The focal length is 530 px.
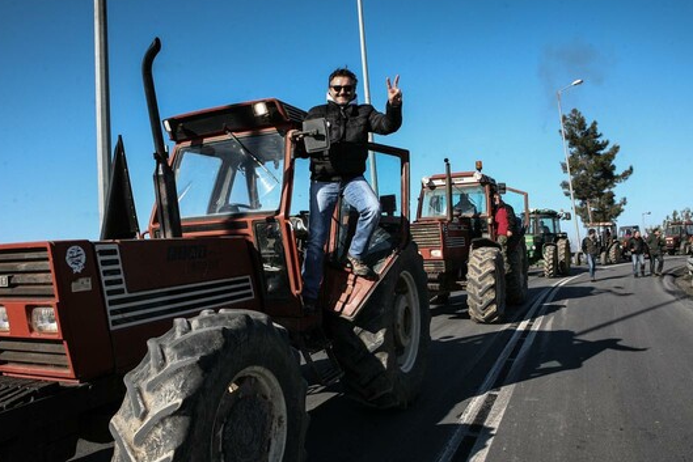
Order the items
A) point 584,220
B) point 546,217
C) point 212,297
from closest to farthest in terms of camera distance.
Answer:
point 212,297 → point 546,217 → point 584,220

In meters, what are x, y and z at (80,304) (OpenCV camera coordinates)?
(-1.36, 0.37, 2.64)

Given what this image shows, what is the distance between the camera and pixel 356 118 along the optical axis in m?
4.23

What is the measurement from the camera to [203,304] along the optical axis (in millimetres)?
3370

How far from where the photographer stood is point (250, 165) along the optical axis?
4.18 meters

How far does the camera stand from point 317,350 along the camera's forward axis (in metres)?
4.44

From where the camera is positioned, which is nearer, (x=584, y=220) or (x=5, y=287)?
(x=5, y=287)

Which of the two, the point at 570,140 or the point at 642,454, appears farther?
the point at 570,140

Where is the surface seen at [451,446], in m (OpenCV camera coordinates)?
(0.76, 1.58, 3.83)

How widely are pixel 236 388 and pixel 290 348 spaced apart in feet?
1.30

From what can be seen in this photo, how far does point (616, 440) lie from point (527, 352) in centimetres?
283

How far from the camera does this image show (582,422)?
14.1ft

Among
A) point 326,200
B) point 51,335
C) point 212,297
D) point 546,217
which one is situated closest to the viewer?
point 51,335

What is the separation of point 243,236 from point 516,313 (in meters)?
7.75

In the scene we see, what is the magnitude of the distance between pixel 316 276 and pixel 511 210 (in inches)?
346

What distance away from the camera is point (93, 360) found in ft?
8.79

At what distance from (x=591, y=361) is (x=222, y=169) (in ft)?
15.8

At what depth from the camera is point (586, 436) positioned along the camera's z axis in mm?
3996

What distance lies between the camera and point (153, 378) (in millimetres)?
2266

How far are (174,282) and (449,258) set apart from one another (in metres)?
7.43

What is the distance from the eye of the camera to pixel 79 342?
2.62 metres

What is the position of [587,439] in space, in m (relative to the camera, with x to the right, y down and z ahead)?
(1.80, 1.56, 3.95)

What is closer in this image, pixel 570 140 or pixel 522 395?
pixel 522 395
